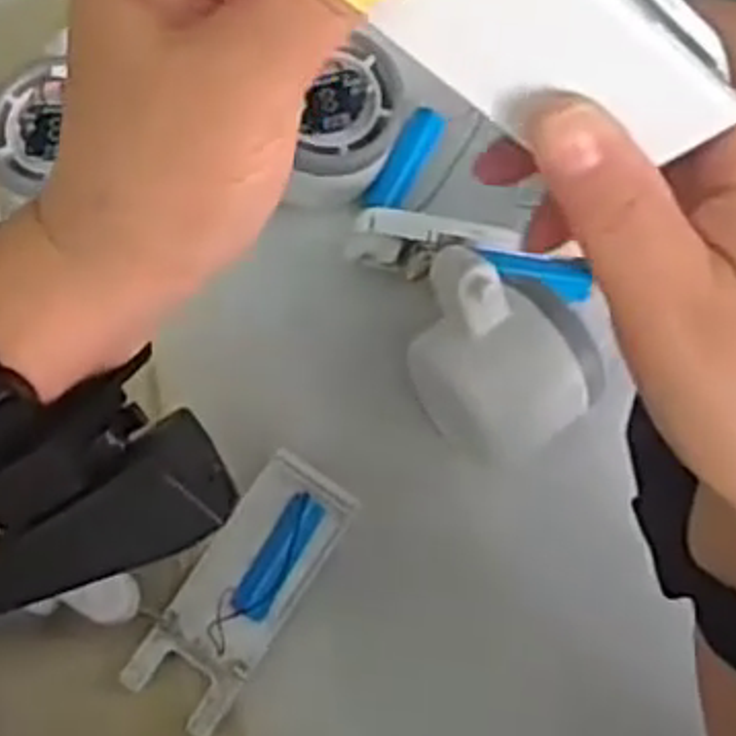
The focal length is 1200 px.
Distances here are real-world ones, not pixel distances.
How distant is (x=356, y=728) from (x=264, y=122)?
0.284 m

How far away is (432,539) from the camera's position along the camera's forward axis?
462mm

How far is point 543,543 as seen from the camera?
0.460 metres

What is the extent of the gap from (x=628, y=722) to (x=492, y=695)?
0.050 meters

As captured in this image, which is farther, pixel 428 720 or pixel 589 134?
pixel 428 720

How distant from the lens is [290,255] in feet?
1.596

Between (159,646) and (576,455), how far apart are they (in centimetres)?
16.9

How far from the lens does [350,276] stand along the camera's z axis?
486 millimetres

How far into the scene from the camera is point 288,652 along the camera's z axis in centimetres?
45.8

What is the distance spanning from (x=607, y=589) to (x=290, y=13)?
0.297 m

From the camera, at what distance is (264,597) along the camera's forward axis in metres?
0.450

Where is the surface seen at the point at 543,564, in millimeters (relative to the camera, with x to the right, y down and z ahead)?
(63, 72, 461)

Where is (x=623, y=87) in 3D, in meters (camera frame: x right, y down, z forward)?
(0.053, -0.060, 0.261)

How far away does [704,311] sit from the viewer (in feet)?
0.902

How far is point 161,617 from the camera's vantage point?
443mm

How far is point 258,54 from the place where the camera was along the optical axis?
231 mm

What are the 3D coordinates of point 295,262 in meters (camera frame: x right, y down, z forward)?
(-0.031, -0.043, 0.487)

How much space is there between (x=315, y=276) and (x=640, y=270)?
22.9 cm

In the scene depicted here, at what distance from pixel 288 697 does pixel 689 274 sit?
254mm
